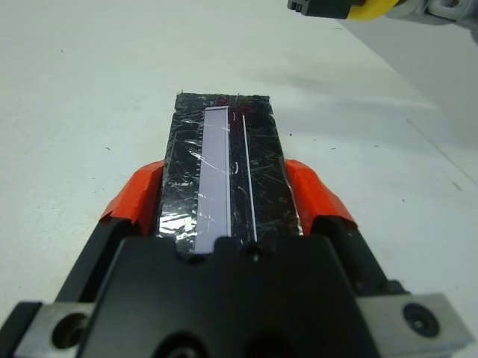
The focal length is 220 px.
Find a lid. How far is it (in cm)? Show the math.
Position in the image: (226, 173)
Edge pixels: (163, 173), (285, 173)
Apparent size = 285 - 163 = 122 px
Actual size: about 5.8 cm
Distance = focal length * actual size / apparent size = 220 * 5.8 / 122 = 10.5 cm
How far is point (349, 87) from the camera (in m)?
0.215
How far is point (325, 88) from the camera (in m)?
0.210
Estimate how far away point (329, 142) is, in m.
0.158
